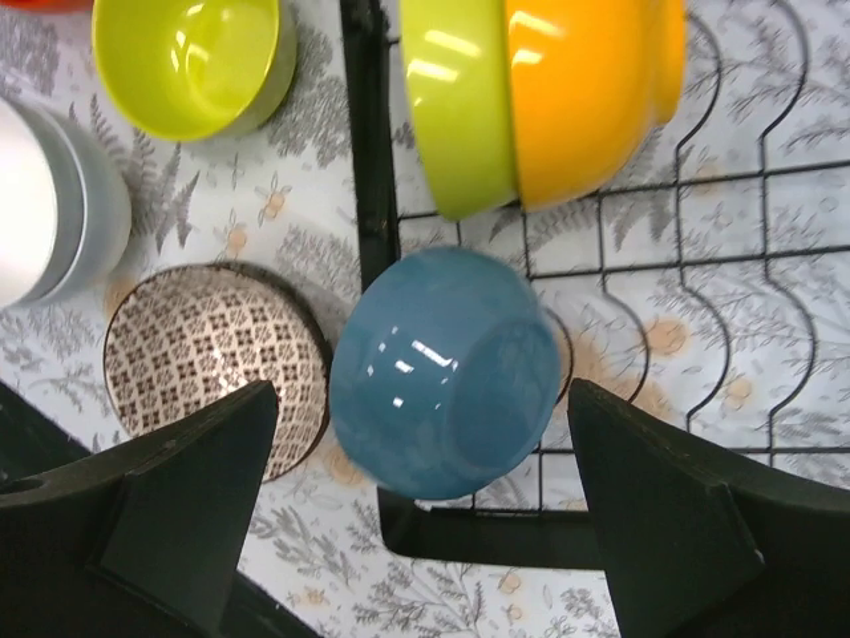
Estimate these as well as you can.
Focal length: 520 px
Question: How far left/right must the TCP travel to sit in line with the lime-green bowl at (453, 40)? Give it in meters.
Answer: 0.01 m to the right.

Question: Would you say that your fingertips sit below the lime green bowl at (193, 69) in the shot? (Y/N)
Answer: Y.

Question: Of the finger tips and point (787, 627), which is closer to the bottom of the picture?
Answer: Point (787, 627).

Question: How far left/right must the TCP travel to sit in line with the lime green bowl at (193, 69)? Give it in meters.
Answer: 0.14 m to the left.

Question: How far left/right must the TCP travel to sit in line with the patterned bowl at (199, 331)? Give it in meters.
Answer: 0.13 m to the left.

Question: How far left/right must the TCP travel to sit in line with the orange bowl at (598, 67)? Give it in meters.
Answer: 0.06 m to the right.

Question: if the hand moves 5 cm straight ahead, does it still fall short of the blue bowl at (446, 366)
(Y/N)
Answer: N.

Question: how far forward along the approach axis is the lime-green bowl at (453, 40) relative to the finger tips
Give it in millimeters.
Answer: 99 mm.

